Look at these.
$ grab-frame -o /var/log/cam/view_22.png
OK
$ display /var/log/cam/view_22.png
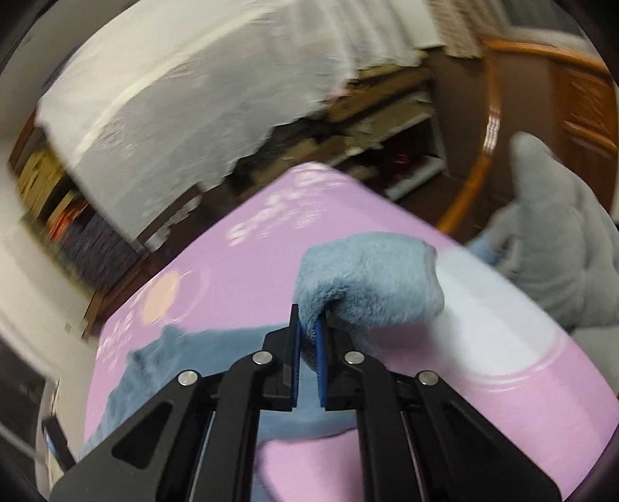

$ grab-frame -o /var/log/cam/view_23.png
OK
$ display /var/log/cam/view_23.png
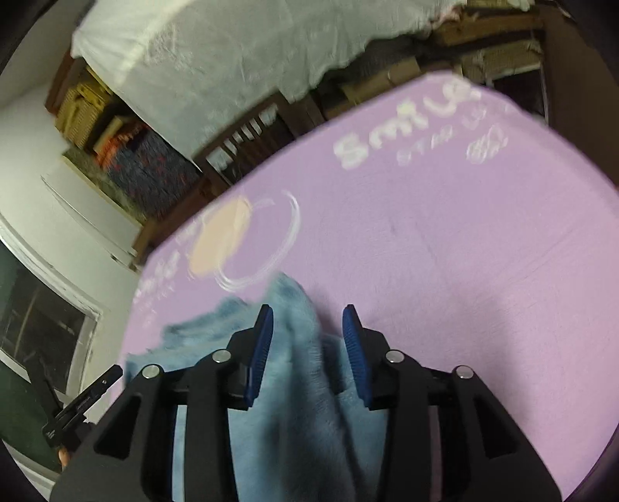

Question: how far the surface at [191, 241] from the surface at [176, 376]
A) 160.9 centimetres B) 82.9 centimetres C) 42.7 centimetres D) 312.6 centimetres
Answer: C

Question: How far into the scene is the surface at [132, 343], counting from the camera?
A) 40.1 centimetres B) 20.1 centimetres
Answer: A

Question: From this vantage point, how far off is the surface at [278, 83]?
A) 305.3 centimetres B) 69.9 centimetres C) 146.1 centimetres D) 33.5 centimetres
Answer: B

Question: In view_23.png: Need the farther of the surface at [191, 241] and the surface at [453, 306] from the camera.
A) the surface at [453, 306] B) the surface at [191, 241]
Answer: B

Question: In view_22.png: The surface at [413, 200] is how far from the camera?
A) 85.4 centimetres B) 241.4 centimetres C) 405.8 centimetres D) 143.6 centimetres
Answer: D

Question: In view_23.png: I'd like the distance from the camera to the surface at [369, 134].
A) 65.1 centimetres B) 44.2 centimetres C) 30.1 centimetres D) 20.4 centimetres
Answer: C

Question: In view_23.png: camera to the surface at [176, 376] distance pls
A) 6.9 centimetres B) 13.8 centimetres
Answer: A

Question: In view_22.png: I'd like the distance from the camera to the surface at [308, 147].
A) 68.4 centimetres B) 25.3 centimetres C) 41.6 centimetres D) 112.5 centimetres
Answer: D

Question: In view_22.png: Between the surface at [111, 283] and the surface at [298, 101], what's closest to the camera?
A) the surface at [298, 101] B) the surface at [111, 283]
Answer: A

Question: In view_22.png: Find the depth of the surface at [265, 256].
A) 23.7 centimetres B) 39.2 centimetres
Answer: B

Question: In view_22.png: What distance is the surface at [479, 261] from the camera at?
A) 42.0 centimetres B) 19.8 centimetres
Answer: B

